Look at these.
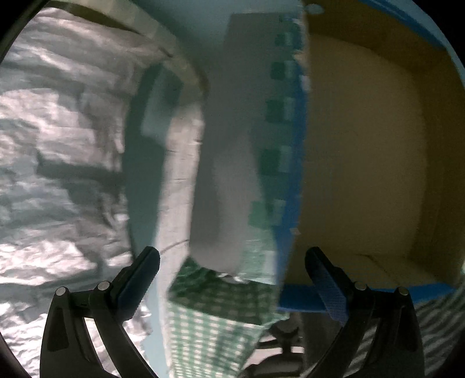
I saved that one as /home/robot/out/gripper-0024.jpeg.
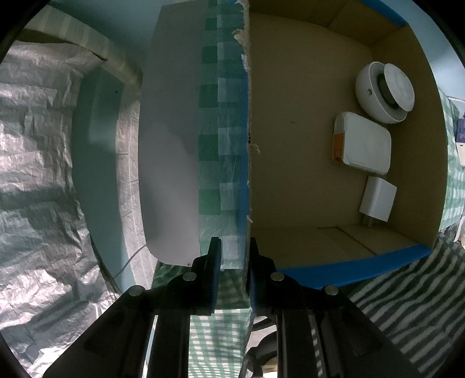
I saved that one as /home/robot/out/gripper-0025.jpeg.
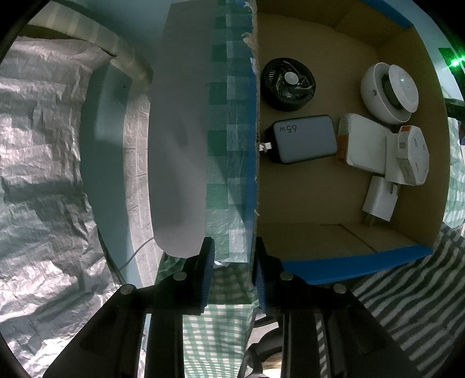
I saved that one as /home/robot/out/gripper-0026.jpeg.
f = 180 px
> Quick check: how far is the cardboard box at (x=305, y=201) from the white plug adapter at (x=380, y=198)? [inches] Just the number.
4
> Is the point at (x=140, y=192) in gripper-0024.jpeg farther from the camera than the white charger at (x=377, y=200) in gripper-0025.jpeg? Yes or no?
Yes
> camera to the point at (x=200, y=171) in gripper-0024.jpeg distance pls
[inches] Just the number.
8
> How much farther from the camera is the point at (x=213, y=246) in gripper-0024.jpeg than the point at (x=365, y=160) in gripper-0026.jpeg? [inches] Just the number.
2
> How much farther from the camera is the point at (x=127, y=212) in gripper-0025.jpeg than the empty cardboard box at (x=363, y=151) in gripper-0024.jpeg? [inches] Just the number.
15
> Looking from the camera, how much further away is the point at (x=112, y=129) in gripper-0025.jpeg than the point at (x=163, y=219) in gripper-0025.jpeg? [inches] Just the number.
9
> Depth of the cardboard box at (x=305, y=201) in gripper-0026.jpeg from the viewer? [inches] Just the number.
8
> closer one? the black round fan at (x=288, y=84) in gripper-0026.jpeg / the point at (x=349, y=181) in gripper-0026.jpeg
black round fan at (x=288, y=84) in gripper-0026.jpeg
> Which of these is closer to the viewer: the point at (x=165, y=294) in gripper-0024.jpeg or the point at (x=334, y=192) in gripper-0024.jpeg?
point at (x=334, y=192) in gripper-0024.jpeg
